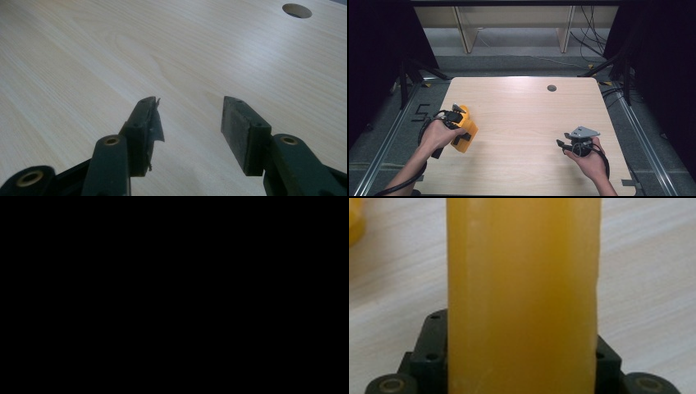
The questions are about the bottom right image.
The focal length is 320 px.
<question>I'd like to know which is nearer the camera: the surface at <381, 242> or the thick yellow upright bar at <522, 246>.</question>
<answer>The thick yellow upright bar at <522, 246>.</answer>
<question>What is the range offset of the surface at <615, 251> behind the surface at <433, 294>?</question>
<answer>1.3 in.</answer>
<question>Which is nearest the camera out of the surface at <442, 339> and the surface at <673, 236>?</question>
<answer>The surface at <442, 339>.</answer>
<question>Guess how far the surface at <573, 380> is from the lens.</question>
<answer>2.7 in.</answer>
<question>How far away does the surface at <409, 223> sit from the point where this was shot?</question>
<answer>7.4 in.</answer>
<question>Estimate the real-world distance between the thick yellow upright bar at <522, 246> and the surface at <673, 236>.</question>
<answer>7.8 in.</answer>
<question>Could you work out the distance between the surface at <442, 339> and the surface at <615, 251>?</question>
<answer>6.3 in.</answer>
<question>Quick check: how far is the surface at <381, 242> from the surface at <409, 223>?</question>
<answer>0.8 in.</answer>
